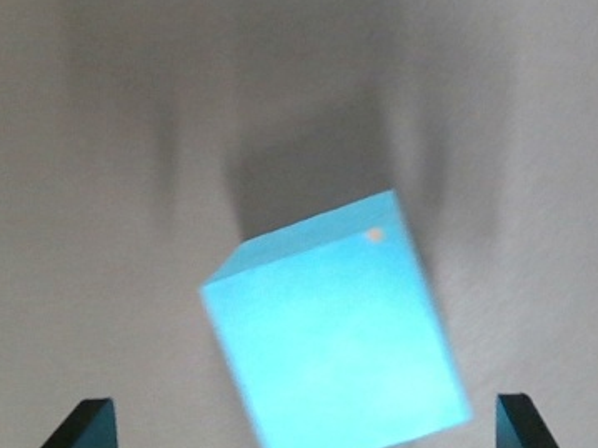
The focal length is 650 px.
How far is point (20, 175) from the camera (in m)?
0.234
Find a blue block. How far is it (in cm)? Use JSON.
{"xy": [318, 307], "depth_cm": 17.6}
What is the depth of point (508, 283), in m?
0.234
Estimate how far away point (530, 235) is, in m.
0.231
